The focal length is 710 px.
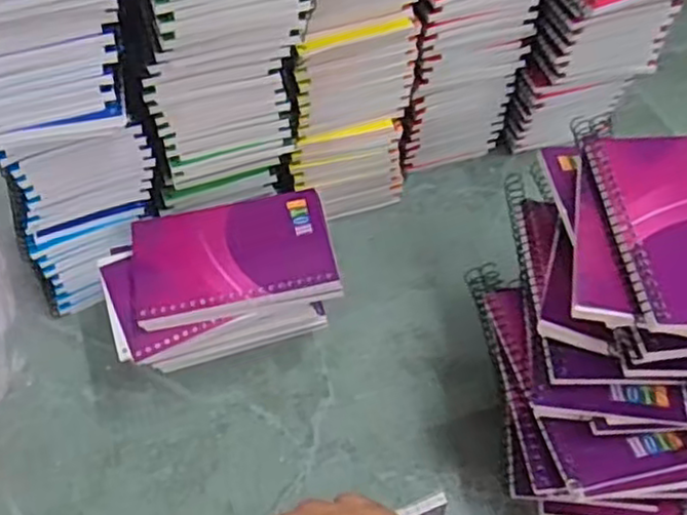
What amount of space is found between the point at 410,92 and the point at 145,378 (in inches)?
11.62

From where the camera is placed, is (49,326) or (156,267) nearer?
(156,267)

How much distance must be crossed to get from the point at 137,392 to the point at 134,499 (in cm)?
7.9

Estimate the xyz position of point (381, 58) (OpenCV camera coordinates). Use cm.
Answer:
(2.6, -14.2, 49.8)

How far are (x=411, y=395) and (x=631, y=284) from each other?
0.214 m

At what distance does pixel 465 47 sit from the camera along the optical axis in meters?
0.531

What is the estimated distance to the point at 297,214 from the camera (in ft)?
1.583

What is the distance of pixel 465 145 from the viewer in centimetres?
63.7

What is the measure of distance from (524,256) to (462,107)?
0.637 feet

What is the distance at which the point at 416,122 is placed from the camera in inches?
23.05

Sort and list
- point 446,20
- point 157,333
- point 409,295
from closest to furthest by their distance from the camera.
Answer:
point 157,333 < point 446,20 < point 409,295

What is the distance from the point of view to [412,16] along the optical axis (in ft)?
1.577

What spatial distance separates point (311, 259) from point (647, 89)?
42.2 centimetres

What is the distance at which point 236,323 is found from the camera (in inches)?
18.09

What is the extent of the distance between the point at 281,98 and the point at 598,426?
0.279 m

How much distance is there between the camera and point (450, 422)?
19.83 inches

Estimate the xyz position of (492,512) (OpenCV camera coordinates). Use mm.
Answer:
(95, 165, 472)

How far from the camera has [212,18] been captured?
38.9cm

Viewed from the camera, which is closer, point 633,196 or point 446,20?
point 633,196

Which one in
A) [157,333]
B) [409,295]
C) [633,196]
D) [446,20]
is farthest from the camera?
[409,295]

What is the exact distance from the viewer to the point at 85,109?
410mm

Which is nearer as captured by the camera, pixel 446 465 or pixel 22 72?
pixel 22 72

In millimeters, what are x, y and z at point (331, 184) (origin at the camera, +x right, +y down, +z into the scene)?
(-11, -62, 580)
